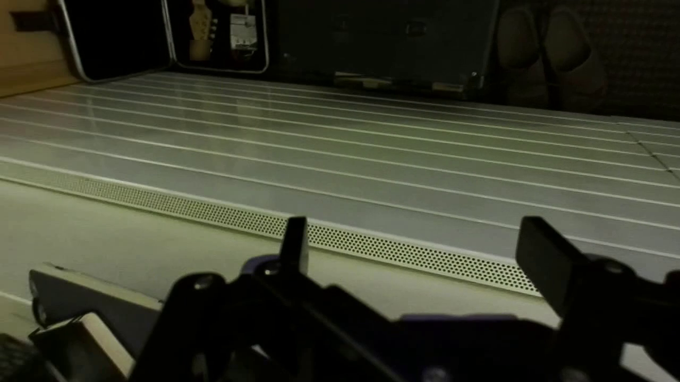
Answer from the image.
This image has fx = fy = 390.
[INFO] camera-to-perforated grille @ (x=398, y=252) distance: 0.460 m
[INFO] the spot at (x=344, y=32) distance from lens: 0.855 m
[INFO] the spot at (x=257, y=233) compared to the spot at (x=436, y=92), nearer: The spot at (x=257, y=233)
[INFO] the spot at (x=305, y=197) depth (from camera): 0.544 m
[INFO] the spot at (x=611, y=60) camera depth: 1.054 m
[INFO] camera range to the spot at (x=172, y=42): 1.389 m
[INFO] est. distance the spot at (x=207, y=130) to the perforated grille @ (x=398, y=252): 0.511 m
